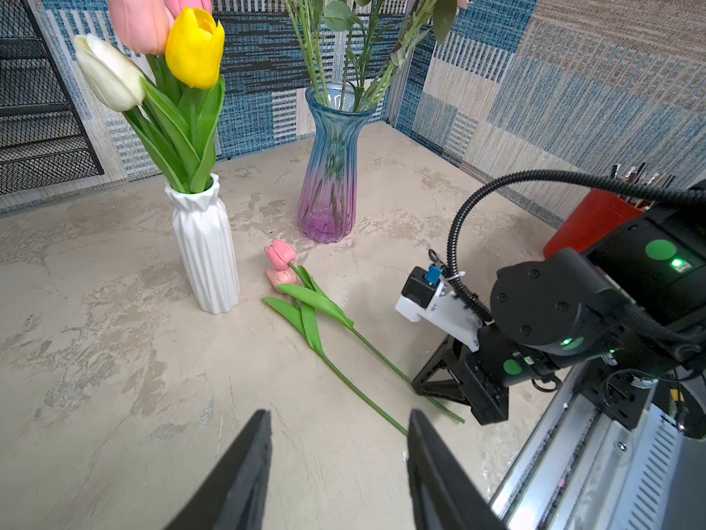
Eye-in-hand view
If you swept your eyes down from the top edge of the picture, which of the white vase at (201, 219) or the bloom at (113, 74) would you come to first? -> The bloom
Turning the image 90 degrees counterclockwise, in which half would the bloom at (113, 74) land, bottom or top? -> Bottom
Would a coin placed midway between the white vase at (201, 219) and the stem at (362, 339) be on the right of the stem at (362, 339) in the photo? -> No
If the bloom at (113, 74) were nudged toward the picture's centre line, which way would it travel, left or right? -> Right
Suppose the yellow tulip at (195, 39) is moved to where the stem at (362, 339) now sits. Which way does it go in the image, right or left? -> Right
Reading the picture as a north-up map, is the yellow tulip at (195, 39) further south than the stem at (362, 339)? -> No
